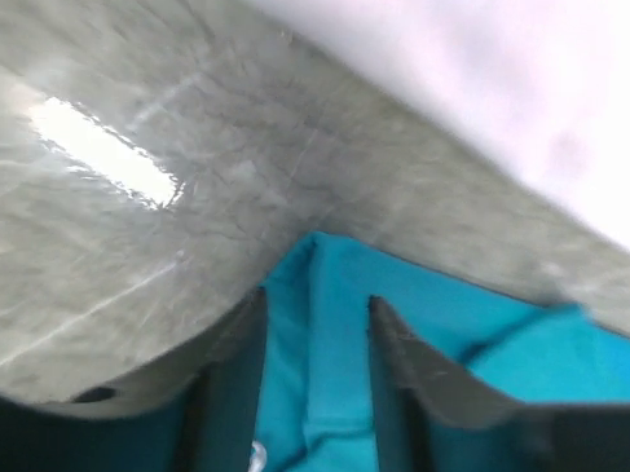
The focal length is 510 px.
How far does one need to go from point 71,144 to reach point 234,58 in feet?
0.20

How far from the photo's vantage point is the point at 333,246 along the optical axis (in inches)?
7.67

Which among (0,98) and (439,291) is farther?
(439,291)

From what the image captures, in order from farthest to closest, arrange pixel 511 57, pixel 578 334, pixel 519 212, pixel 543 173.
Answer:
pixel 578 334
pixel 519 212
pixel 543 173
pixel 511 57

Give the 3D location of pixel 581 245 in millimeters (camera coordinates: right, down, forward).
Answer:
(115, 4, 212)

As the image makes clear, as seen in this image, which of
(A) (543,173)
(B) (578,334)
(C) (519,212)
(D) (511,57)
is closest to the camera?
(D) (511,57)

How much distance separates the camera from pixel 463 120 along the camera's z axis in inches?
6.53

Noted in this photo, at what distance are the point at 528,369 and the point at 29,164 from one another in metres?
0.21

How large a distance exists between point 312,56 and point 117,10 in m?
0.06

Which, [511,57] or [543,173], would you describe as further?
[543,173]

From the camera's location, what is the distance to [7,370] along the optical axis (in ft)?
0.66

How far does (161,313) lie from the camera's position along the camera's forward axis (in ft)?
0.65

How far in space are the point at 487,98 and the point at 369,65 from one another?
41 mm

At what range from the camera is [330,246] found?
0.19 metres

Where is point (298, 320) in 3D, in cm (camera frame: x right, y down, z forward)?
(-0.7, 3.4, 20.7)

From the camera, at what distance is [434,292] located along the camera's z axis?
21.0 centimetres

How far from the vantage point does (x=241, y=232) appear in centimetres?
19.0

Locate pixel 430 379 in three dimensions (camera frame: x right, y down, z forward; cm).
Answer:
(1.9, 2.4, 8.4)

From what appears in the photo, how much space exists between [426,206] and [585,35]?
78 millimetres

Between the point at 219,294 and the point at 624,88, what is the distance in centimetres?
16.3

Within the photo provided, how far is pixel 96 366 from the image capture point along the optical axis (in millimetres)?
205

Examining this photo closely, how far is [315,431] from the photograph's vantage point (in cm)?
22.3
